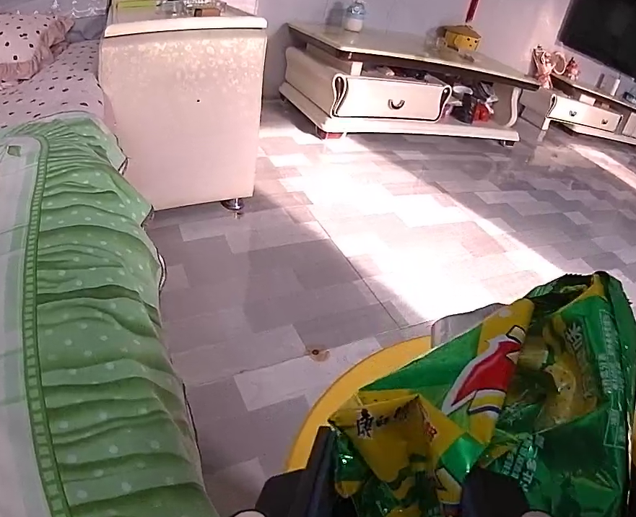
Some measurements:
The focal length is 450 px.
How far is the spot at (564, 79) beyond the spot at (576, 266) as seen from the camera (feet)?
~5.1 ft.
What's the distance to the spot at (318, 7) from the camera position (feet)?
~7.2 ft.
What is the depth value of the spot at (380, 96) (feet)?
~6.4 ft.
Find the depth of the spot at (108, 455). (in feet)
~0.8 ft.
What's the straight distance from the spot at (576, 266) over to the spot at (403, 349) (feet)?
~5.0 ft.
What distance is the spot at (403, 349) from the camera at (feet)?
~0.9 ft.
